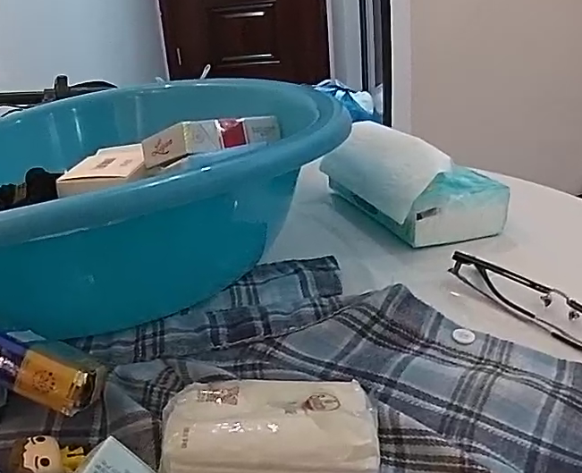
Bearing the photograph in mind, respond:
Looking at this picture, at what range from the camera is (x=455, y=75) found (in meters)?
1.491

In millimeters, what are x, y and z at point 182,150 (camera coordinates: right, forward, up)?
(-70, 361, 59)

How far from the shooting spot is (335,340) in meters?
0.279

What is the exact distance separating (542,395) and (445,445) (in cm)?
7.8

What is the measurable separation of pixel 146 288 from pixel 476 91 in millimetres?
1456

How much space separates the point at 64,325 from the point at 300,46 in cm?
401.0

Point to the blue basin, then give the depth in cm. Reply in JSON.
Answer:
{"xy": [94, 202], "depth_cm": 20.4}

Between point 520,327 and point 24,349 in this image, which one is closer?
point 24,349

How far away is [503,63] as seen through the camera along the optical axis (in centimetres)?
146.4

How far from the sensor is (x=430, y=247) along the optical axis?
1.250ft

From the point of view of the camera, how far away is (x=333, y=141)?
0.941 feet

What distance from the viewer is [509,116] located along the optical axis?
153.7 cm

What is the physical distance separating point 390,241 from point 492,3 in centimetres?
130.9

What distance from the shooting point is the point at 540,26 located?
1.406 m

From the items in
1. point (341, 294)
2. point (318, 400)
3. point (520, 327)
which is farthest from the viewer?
point (341, 294)

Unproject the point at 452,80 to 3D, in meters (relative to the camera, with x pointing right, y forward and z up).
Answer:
(0.461, 1.500, 0.465)

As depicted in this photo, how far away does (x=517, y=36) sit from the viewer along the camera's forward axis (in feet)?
4.679

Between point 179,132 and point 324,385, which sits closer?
point 324,385
